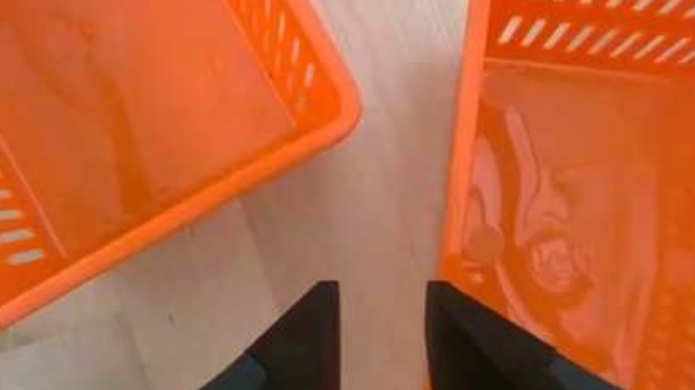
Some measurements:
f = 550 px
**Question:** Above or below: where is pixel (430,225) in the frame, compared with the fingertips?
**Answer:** above

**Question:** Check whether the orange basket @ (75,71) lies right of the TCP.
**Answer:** no

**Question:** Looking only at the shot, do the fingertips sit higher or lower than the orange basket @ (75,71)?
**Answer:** lower

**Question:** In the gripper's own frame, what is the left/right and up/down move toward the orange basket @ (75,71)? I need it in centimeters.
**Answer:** 9.3 cm left, 3.8 cm up

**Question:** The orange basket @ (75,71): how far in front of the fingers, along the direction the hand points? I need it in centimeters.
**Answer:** approx. 8.1 cm

